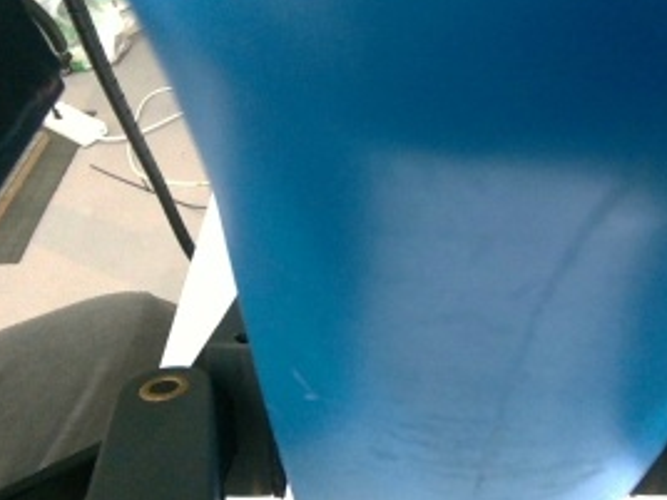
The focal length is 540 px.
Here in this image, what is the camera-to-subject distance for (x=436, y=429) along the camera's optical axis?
61mm

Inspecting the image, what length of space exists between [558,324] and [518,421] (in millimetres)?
16

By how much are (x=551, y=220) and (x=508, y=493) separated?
0.147 feet

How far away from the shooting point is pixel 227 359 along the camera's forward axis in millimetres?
82

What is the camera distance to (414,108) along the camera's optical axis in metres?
0.038

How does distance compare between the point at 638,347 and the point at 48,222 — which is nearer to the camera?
the point at 638,347

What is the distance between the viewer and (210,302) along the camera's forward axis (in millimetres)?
383

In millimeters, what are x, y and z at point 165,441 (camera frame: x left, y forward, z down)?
(19, 64, 22)

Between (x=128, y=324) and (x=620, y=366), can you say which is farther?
(x=128, y=324)

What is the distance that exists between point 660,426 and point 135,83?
2.341 meters

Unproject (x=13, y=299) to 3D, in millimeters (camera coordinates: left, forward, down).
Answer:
(777, 1390, 123)

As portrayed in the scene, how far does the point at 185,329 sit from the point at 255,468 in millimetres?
301

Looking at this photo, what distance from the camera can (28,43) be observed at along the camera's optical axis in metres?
0.070

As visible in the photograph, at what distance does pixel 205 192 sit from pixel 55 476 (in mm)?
1460

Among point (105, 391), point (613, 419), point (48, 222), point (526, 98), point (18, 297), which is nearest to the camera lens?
point (526, 98)

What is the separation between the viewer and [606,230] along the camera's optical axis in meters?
0.042

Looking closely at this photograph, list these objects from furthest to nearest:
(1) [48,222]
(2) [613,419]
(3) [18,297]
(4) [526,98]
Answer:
(1) [48,222] → (3) [18,297] → (2) [613,419] → (4) [526,98]

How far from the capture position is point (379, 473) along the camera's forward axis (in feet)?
0.230

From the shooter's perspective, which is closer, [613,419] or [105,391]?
[613,419]

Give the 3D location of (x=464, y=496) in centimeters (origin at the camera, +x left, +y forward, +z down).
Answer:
(-1.8, 7.0, 3.3)

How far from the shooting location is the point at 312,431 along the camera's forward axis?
0.070 metres

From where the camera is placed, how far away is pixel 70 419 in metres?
0.414

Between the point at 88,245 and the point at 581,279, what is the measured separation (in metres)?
1.606
